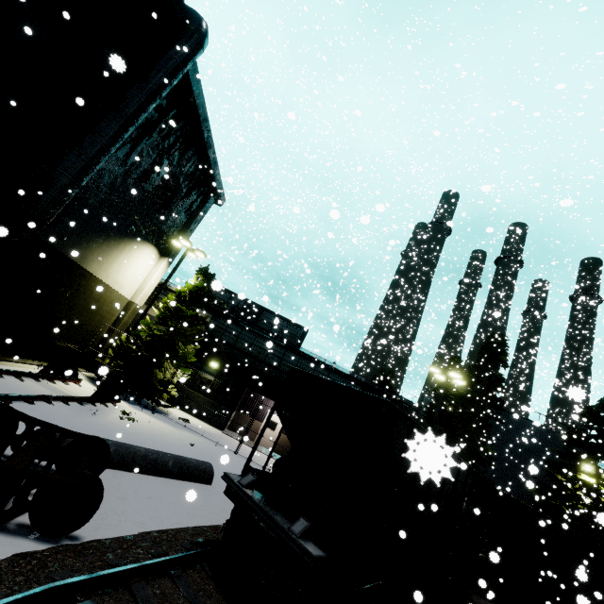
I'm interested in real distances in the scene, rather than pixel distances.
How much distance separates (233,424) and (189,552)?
19.1 m

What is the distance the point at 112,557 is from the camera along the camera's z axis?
509cm

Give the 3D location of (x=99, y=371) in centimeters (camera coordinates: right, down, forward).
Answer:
(-336, 115, 501)

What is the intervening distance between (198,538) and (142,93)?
48.2 ft

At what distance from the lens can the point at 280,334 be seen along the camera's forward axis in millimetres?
27562

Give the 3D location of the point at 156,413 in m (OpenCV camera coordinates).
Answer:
(-8.28, 6.35, 17.14)

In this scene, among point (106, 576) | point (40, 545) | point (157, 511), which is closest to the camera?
point (106, 576)

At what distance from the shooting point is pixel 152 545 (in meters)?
5.91

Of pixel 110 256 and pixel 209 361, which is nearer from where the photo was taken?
pixel 110 256

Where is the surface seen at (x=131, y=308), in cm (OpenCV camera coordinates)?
(-1140, 41, 2022)

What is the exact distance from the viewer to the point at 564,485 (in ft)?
83.1

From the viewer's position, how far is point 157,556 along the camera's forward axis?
548 centimetres

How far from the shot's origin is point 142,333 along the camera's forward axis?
1947 centimetres

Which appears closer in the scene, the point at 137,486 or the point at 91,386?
the point at 137,486

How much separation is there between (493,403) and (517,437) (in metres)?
5.62

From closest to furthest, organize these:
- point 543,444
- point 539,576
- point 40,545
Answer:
point 40,545
point 539,576
point 543,444

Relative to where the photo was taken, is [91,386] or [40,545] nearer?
[40,545]

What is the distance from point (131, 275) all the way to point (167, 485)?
565 inches

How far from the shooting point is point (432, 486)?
8.15 metres

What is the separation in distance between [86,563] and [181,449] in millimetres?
8846

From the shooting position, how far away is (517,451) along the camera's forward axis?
3138cm

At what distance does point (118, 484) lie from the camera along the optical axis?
7660mm

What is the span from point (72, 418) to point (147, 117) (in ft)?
44.8
